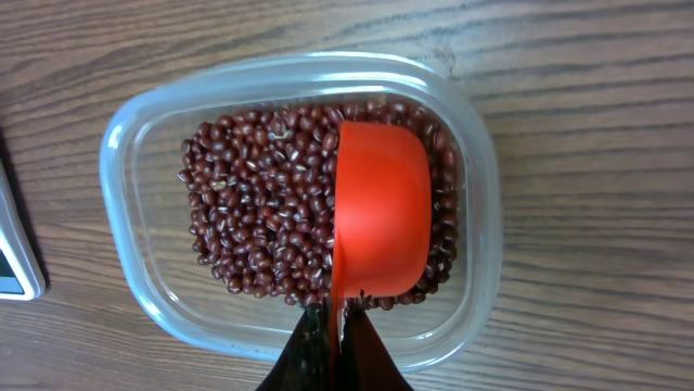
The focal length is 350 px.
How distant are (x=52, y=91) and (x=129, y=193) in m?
0.155

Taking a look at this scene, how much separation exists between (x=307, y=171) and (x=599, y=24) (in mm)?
140

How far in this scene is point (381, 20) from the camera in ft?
0.564

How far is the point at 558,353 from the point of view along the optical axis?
7.42 inches

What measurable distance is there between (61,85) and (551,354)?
0.348 metres

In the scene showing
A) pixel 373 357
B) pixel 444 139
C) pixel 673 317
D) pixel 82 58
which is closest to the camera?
pixel 373 357

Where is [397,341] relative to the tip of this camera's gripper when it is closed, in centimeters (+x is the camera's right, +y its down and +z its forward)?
(3.3, 5.5, 11.8)

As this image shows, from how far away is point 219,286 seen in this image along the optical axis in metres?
0.242

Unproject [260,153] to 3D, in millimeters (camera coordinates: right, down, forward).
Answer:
(-38, -19, 163)

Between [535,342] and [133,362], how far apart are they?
300 mm

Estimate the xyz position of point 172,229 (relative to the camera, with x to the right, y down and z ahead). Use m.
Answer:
(-0.118, 0.025, 0.242)

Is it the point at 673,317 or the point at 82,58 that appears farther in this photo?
the point at 82,58

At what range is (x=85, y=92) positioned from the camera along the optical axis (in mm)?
234

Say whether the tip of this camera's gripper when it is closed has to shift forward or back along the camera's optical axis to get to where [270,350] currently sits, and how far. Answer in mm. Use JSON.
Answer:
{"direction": "forward", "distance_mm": 56}

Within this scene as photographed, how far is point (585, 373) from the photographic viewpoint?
0.187 meters

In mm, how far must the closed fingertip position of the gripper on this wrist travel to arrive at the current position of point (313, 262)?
68

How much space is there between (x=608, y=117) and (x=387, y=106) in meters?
0.100

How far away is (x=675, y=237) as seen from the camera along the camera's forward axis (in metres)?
0.160

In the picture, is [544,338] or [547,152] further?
[544,338]

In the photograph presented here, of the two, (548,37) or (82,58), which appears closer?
(548,37)

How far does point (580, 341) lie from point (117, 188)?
23.8 cm

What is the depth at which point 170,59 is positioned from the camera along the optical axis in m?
0.210

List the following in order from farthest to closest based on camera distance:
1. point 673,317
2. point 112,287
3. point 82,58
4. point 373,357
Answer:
point 112,287, point 82,58, point 673,317, point 373,357

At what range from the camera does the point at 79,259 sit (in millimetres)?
276

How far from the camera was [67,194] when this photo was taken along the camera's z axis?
0.858ft

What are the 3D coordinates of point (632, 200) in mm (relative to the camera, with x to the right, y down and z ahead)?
(134, 3, 161)

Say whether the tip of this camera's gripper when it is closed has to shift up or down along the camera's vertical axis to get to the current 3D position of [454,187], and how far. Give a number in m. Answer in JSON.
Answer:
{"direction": "up", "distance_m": 0.038}
